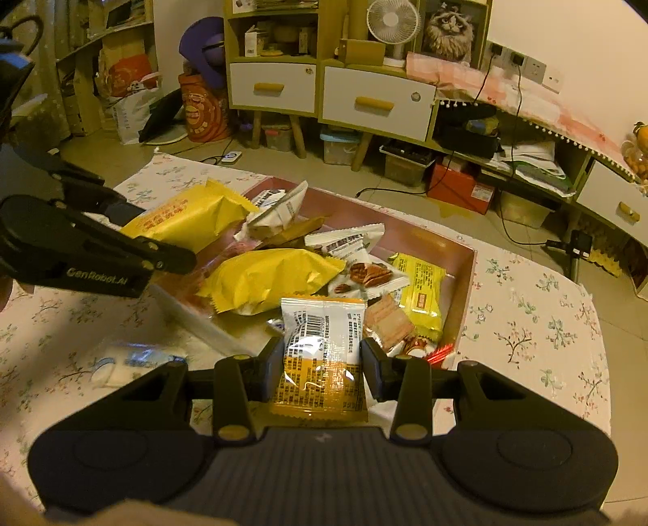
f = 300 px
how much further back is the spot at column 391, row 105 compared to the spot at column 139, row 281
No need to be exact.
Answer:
27 in
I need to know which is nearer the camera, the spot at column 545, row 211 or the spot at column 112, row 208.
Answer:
the spot at column 112, row 208
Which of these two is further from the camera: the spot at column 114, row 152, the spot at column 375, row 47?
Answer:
the spot at column 114, row 152
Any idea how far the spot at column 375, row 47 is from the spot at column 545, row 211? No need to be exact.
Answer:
32 in
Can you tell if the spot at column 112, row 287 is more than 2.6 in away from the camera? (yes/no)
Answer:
yes
